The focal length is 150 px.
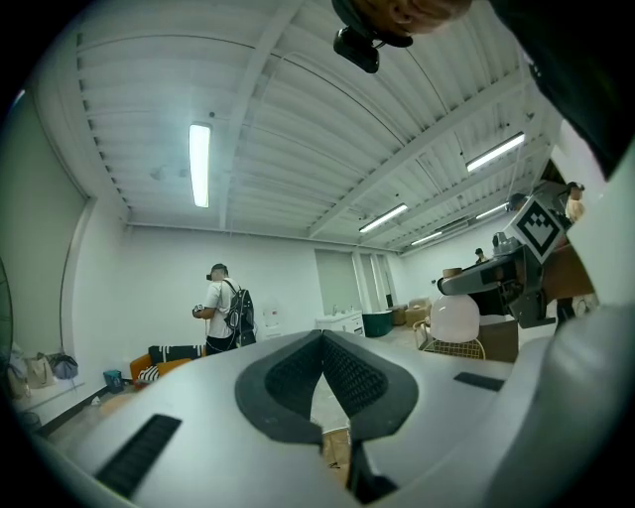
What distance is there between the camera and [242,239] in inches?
119.08

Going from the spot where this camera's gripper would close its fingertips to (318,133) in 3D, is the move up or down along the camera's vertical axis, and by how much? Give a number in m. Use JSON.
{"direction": "up", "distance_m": 1.473}

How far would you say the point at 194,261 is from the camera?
234.5cm

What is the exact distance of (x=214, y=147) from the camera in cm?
132.3

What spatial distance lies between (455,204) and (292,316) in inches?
211.68

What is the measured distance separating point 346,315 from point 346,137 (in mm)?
3413

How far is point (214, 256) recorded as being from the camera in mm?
2595

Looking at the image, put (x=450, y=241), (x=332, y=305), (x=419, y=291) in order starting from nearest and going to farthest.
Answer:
(x=332, y=305), (x=450, y=241), (x=419, y=291)

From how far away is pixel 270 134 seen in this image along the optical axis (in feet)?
4.527

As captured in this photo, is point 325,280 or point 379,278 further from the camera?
point 379,278

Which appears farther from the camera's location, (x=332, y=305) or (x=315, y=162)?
(x=332, y=305)

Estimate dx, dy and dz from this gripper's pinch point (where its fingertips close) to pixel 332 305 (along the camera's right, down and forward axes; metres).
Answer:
(0.304, 1.270, 3.722)

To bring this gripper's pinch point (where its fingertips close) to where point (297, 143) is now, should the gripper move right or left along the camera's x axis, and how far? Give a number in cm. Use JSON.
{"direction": "left", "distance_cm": 29.6}

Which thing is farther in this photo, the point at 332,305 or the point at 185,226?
the point at 332,305

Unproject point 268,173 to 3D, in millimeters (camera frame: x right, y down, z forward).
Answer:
(-749, -1167, 1922)

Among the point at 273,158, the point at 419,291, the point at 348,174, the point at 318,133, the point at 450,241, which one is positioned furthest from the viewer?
the point at 419,291

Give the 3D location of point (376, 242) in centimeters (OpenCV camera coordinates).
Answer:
(210.2, -46.9, 548.7)

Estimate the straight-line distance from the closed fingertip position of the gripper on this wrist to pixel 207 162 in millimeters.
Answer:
1776

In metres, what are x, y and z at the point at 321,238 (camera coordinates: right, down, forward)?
(0.026, -0.441, 4.028)

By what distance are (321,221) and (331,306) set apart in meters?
2.157

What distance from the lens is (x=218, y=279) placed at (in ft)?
5.255

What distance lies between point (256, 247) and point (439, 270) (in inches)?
266.80

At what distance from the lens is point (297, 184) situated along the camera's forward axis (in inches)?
88.21

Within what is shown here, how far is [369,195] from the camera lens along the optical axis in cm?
282.9

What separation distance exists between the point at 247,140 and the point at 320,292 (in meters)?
3.333

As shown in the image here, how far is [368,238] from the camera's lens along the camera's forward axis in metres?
4.684

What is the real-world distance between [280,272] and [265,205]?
1.456 metres
